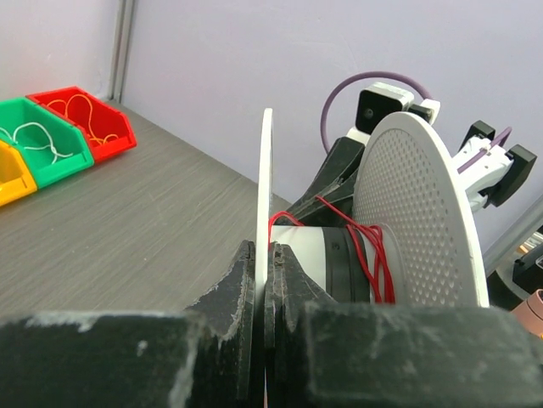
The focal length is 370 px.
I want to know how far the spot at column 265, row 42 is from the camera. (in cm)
79.2
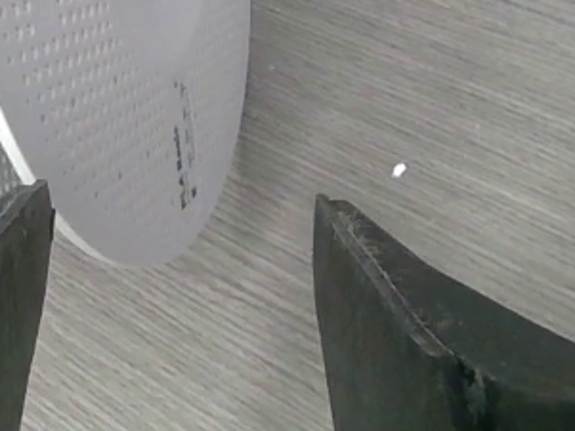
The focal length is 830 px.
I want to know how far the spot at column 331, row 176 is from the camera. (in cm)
29.9
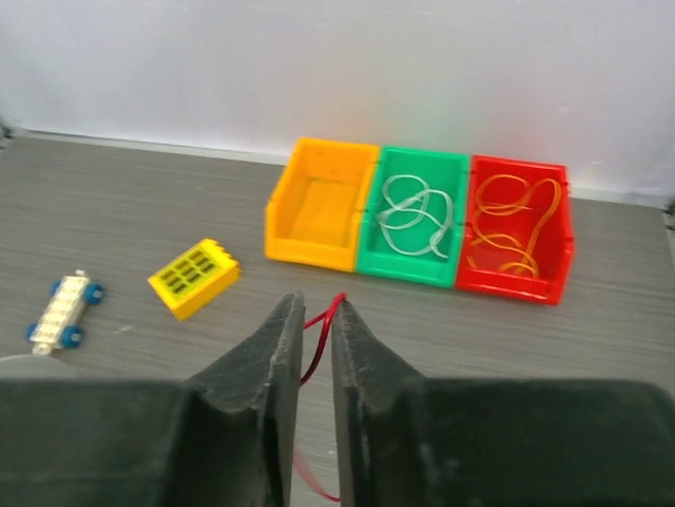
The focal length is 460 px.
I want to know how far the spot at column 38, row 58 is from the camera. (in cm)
72.5
